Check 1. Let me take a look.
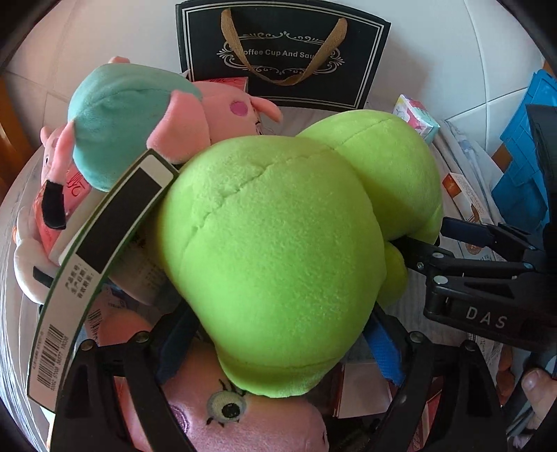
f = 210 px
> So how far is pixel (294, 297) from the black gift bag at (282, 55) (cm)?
32.2
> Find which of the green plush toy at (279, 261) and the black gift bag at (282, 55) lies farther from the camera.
black gift bag
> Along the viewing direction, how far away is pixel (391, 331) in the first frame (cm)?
7.6
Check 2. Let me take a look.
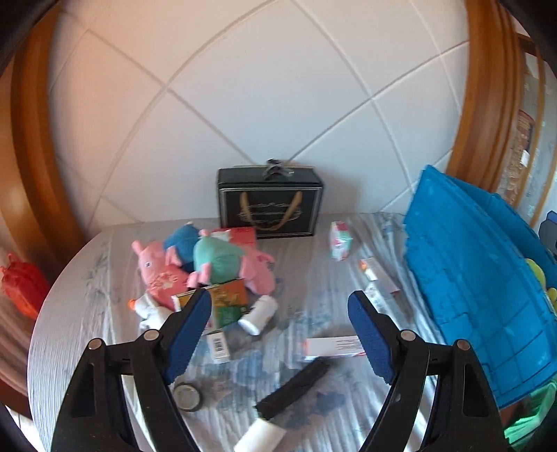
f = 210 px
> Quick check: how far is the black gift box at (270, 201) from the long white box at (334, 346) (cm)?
39.6
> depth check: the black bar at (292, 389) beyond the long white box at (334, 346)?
no
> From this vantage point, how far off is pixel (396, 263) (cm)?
59.1
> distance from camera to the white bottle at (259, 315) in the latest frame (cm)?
40.6
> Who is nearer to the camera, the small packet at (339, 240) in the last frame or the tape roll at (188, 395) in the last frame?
tape roll
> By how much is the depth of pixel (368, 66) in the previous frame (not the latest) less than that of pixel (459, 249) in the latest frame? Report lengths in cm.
10.0
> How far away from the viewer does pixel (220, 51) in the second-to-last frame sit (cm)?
21.9
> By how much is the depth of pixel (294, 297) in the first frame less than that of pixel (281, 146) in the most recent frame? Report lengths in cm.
55.7
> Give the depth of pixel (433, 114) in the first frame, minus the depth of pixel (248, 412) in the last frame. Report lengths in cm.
12.3
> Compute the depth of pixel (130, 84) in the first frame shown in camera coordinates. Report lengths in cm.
9.5
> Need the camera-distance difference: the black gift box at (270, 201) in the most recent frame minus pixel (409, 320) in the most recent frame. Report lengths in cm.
15.3
